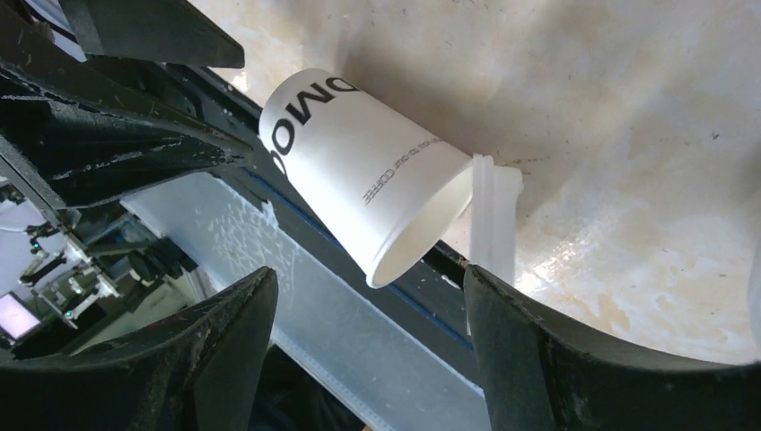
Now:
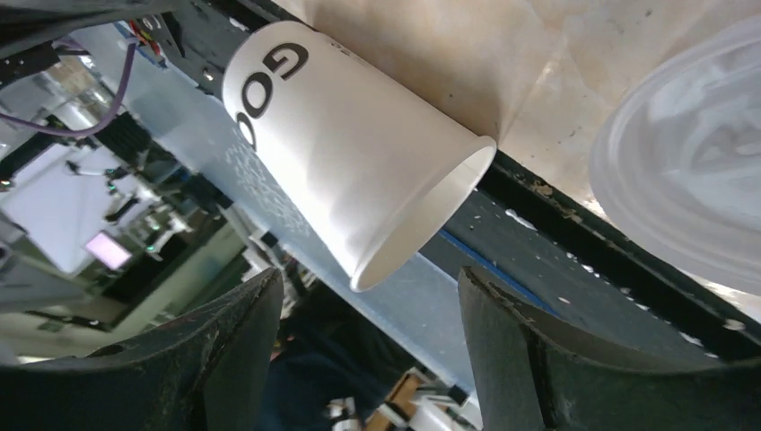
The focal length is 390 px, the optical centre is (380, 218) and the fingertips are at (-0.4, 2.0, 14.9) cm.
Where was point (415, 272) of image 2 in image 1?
[372, 326]
